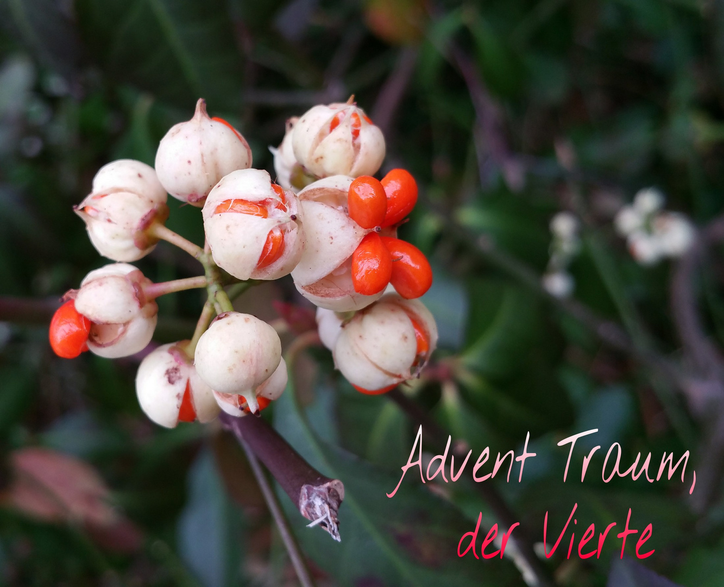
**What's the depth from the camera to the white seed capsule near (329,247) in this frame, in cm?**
5.6 cm

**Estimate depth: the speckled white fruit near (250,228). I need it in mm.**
52 mm

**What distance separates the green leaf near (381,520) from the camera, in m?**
0.072 m

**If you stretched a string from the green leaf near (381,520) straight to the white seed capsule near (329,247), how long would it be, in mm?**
29 mm

